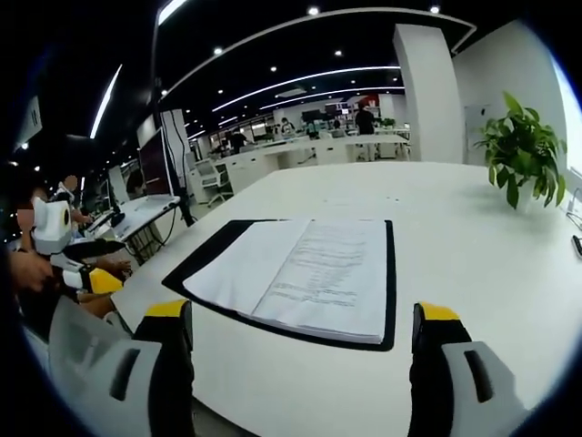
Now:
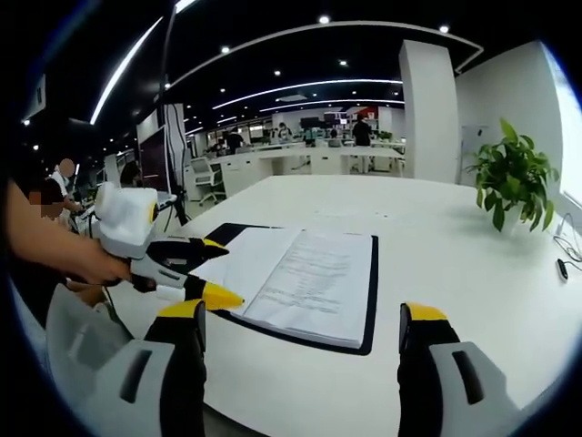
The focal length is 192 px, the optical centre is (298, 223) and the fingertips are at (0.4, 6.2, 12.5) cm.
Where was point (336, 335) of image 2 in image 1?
[354, 331]
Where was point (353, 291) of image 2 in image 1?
[370, 281]
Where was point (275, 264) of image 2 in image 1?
[285, 258]
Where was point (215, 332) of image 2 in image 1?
[223, 334]
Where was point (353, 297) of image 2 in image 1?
[371, 287]
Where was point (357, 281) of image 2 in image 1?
[374, 270]
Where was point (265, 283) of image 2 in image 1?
[274, 279]
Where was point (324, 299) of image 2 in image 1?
[339, 291]
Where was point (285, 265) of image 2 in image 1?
[296, 258]
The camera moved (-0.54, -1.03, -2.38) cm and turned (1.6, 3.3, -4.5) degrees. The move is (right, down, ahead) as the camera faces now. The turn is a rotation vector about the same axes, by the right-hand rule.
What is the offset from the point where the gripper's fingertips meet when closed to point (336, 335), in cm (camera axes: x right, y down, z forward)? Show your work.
Same point in image 1: (354, 331)
Lens distortion: too large to triangulate
Depth ≈ 22.2 cm
Right of the camera ≈ 5.1 cm
Down from the camera ≈ 14.9 cm
From the fingertips = (right, down, depth) - fingertips = (5.1, 14.9, 22.2) - (0.4, 6.2, 12.5) = (4.7, 8.7, 9.7) cm
Between the fingers? no
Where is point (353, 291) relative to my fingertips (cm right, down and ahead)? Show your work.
Same point in image 1: (370, 281)
Lens distortion: small
Corrected for the turn = (370, 281) rotated by (-1.6, -3.3, 4.5) degrees = (353, 291)
Disparity in x = 353 - 353 = 0 px, too small to triangulate
Depth ≈ 29.4 cm
Right of the camera ≈ 9.0 cm
Down from the camera ≈ 11.2 cm
From the fingertips = (right, down, depth) - fingertips = (9.0, 11.2, 29.4) - (0.4, 6.2, 12.5) = (8.6, 5.0, 16.9) cm
Between the fingers? no
